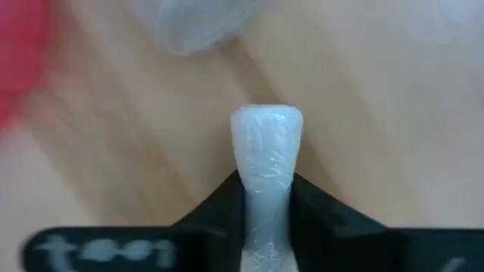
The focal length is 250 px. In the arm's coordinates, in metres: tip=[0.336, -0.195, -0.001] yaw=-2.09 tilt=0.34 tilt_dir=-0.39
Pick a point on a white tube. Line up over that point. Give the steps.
White tube: at (266, 144)
Going straight down, the gripper lands at: (266, 180)
Offset right in the picture ≈ 0.000 m
Offset up in the picture ≈ 0.017 m
Picture right, in the arm's axes = (cos(yaw), sin(yaw)) = (cos(-2.09), sin(-2.09)) = (-0.496, -0.868)
Picture up, in the arm's axes = (-sin(yaw), cos(yaw)) = (0.868, -0.496)
Move = offset right * picture right + offset up * picture up = 0.000 * (-0.496, -0.868) + 0.017 * (0.868, -0.496) = (0.015, -0.008) m
Target = tip + move = (0.336, -0.195) + (0.015, -0.008) = (0.351, -0.203) m
Distance to move = sqrt(0.015^2 + (-0.008)^2) = 0.017 m
Lined up already (within 0.02 m)? 0.017 < 0.02, so yes
